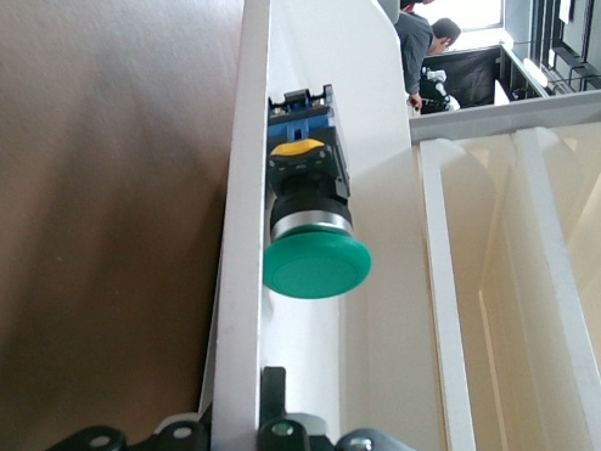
Q1. For this image, is the camera closer to the button or not, when compared with the point at (x=246, y=298)? Answer yes or no. Write absent for anything that's not in the picture.
A1. No

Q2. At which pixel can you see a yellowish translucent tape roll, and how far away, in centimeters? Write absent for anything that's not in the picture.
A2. absent

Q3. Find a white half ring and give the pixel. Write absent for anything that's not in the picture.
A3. absent

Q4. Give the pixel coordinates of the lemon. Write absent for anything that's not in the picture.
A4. absent

Q5. how far is the point at (x=162, y=399) from the point at (x=241, y=424) in real life
Tell me briefly.
A5. 16.0 centimeters

